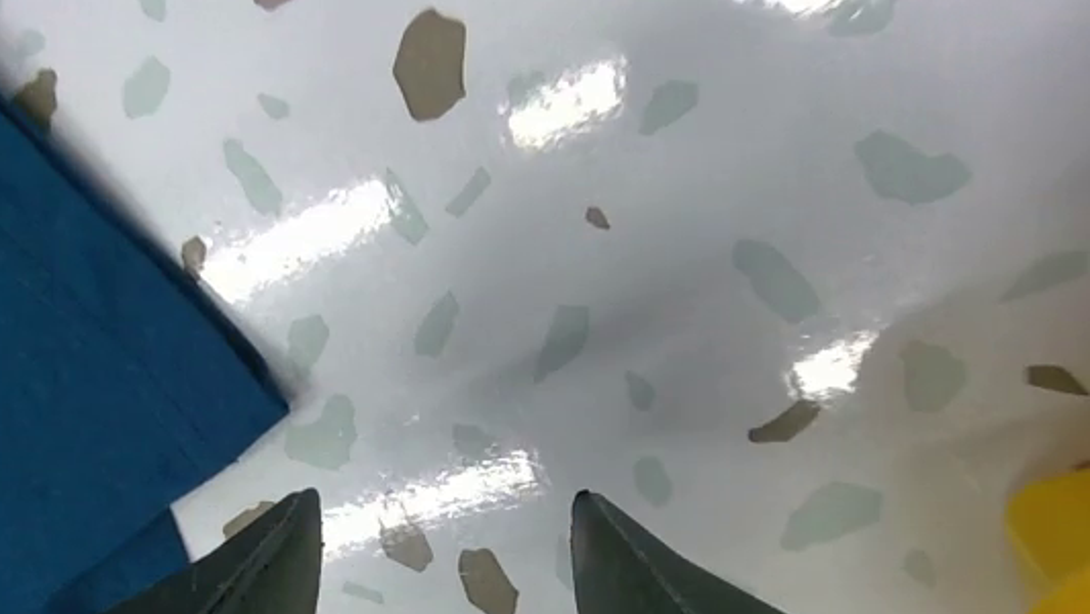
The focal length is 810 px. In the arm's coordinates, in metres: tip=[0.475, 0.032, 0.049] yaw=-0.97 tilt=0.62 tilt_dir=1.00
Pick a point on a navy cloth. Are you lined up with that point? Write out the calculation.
Navy cloth: at (11, 383)
Spot straight below the gripper: (482, 458)
Offset right in the image ≈ -0.121 m
Offset up in the image ≈ 0.010 m
Image right, in the arm's axes = (cos(yaw), sin(yaw)) = (cos(-0.97), sin(-0.97)) = (0.565, -0.825)
Image up, in the arm's axes = (-sin(yaw), cos(yaw)) = (0.825, 0.565)
Move = offset right × image right + offset up × image up = -0.121 × (0.565, -0.825) + 0.010 × (0.825, 0.565) = (-0.060, 0.105) m
Target = tip + move = (0.475, 0.032) + (-0.060, 0.105) = (0.415, 0.137) m
Distance to move = √((-0.060)² + 0.105²) = 0.121 m
Lined up (within 0.02 m)? 0.121 ≥ 0.02, so no
